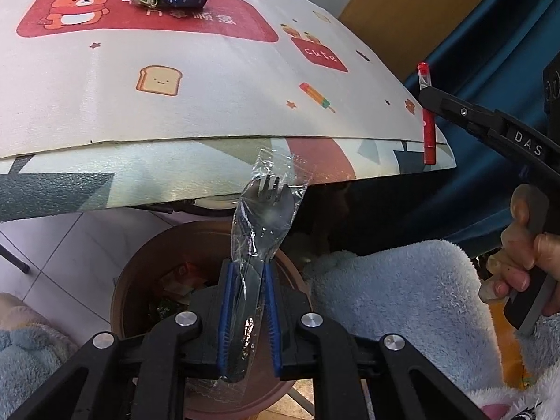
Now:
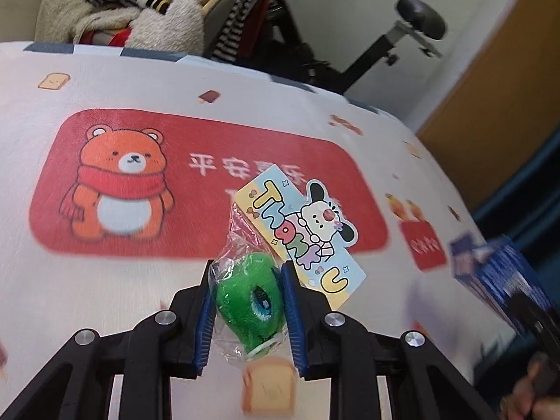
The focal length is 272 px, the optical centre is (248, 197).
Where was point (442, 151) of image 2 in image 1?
[360, 28]
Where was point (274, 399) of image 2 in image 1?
[164, 86]
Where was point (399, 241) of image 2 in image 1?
[289, 43]
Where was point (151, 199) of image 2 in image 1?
[96, 12]
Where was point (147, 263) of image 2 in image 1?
[90, 31]
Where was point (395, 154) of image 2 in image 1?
[300, 14]
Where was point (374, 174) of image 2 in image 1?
[272, 15]
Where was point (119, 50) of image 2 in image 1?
out of view
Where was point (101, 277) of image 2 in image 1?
[60, 39]
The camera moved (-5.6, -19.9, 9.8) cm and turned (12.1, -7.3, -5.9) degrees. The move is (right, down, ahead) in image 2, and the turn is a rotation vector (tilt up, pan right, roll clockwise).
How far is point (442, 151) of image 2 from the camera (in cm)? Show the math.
In image 1: (360, 28)
Lens distortion: too large to triangulate
Depth by eye: about 58.4 cm
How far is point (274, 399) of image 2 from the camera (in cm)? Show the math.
In image 1: (164, 86)
Lens distortion: too large to triangulate
Depth by eye: about 15.2 cm
